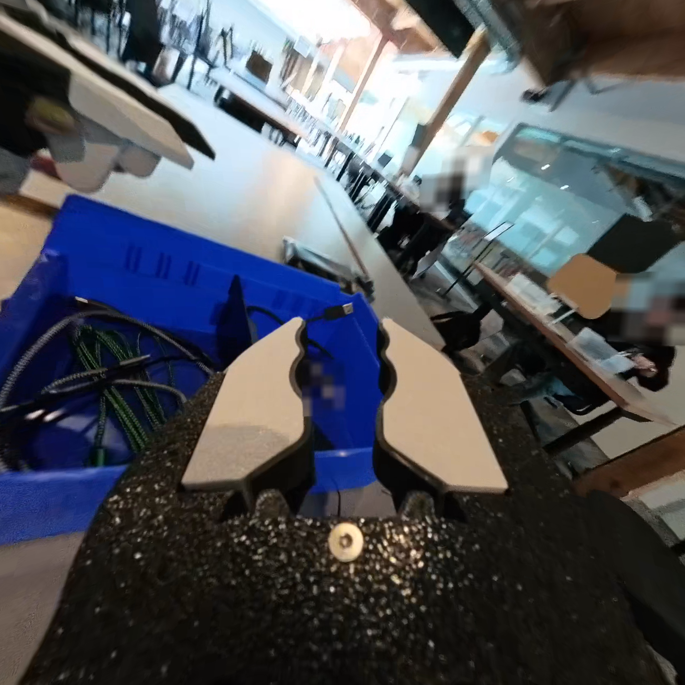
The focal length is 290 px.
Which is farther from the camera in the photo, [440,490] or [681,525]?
[681,525]

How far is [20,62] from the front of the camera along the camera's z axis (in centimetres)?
12.8

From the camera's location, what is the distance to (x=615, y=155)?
137.41 inches

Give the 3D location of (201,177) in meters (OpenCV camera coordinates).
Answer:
(-0.297, -0.347, 0.604)

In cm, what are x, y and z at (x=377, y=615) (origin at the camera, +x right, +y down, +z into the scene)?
(0.5, 4.0, 4.2)

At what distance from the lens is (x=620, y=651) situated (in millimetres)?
41

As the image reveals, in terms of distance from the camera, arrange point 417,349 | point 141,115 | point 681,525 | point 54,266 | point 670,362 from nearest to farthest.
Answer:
point 417,349 → point 141,115 → point 54,266 → point 670,362 → point 681,525

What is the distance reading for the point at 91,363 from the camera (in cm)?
21.8

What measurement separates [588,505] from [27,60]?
1.59m

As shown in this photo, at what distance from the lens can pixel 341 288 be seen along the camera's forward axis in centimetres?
56.3

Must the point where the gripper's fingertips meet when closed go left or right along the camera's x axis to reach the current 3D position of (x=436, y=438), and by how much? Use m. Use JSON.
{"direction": "right", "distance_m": 0.024}

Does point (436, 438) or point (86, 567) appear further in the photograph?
point (436, 438)

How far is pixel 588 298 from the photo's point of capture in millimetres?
1481

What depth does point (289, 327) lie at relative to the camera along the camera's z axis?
0.12 meters

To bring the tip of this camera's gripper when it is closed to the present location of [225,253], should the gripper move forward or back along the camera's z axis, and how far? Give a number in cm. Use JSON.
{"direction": "forward", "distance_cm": 13.1}

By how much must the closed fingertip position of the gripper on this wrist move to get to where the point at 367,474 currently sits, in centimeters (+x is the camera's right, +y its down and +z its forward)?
(2.0, 11.9, 9.5)

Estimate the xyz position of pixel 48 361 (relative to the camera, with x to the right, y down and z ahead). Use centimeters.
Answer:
(-20.6, 1.3, 20.2)

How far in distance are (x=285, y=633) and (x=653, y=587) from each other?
139.8cm

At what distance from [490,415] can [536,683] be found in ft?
0.17

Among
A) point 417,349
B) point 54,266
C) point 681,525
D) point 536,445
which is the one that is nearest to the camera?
point 536,445

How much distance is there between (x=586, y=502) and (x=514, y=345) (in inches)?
43.84

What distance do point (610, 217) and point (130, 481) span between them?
16.019 feet

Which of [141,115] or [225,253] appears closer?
[141,115]

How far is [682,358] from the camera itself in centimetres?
260.2

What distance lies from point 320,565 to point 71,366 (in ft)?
0.88

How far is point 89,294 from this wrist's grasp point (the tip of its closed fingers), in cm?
24.9

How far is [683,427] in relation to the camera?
5.585 feet
